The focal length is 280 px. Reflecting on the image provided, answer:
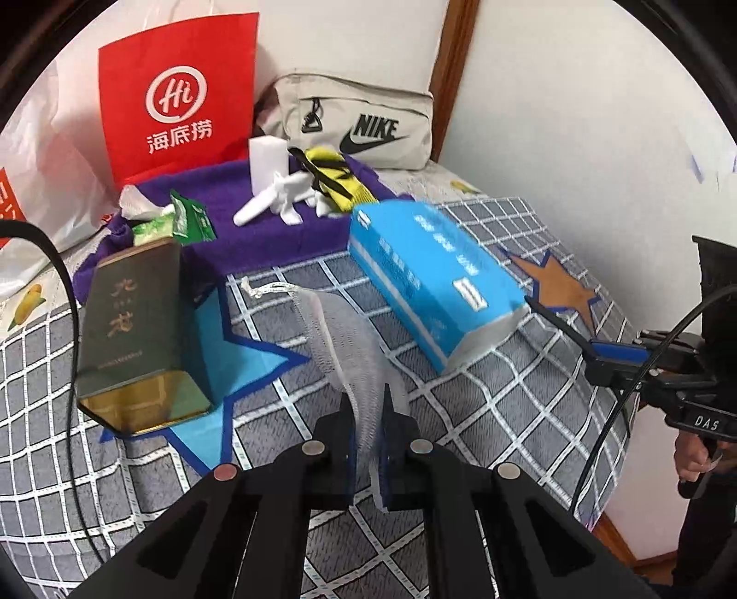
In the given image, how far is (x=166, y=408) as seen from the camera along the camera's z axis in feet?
0.43

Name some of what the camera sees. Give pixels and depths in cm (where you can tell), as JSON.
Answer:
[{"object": "checked bedspread", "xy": [484, 415], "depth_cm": 18.9}, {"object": "dark green tin box", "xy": [134, 332], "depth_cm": 11.6}, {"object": "sheer white mesh drawstring pouch", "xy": [343, 337]}, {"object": "red paper bag", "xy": [180, 97]}, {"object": "purple cloth", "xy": [258, 221], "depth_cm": 28.4}, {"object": "blue tissue pack", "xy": [433, 272], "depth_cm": 19.3}]

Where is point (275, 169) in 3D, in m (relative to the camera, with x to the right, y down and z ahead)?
(-0.102, -0.174, 0.282)

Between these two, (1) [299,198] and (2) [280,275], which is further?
(1) [299,198]

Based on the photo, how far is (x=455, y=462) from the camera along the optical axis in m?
0.07

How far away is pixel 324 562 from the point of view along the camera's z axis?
0.11m

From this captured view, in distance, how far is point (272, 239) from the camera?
9.01 inches

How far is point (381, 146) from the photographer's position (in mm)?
419

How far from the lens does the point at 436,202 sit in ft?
1.31

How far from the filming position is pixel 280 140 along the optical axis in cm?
26.7

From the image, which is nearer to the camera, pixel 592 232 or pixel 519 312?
pixel 519 312

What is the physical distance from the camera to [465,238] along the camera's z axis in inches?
9.04

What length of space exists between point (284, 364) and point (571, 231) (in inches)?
24.97

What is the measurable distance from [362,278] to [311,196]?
134 millimetres

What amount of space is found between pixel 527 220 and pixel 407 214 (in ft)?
1.09

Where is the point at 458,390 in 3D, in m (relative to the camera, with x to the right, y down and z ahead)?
(0.070, 0.052, 0.196)

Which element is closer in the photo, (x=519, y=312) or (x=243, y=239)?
(x=519, y=312)

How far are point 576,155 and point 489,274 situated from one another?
49.9cm
